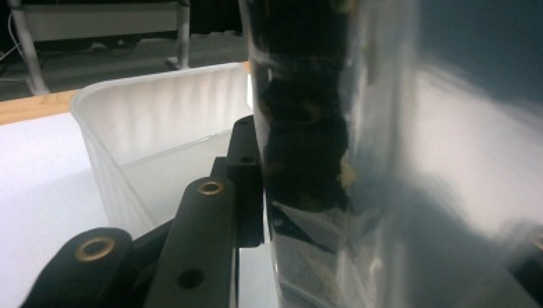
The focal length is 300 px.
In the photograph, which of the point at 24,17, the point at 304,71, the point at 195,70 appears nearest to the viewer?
the point at 304,71

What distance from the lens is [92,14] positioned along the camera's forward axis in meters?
1.426

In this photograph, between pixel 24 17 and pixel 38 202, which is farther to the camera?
pixel 24 17

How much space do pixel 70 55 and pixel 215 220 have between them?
220.4 cm

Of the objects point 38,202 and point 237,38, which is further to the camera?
point 237,38

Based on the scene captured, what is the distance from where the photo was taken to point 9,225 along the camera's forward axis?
0.623 feet

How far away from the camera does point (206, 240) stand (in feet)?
0.199

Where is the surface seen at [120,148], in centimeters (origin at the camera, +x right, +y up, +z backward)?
(-9.4, 0.3, -18.7)

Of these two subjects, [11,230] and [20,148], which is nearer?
[11,230]

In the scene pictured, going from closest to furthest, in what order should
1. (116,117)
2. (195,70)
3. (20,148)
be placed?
(116,117), (195,70), (20,148)

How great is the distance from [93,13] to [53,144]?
4.930 ft

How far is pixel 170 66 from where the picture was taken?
1945mm

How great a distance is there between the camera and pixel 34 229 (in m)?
0.191

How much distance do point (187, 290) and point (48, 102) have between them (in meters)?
0.353

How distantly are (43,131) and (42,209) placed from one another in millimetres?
95

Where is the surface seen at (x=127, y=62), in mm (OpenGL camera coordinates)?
(-903, 576, -1879)

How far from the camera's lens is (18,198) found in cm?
20.6

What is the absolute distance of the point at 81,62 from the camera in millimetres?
1764

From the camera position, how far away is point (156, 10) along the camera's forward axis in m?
1.607

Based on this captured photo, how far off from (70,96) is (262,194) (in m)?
0.341

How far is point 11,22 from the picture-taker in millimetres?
1322

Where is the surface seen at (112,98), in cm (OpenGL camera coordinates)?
(-8.9, 3.1, -16.8)

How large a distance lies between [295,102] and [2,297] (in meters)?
0.193
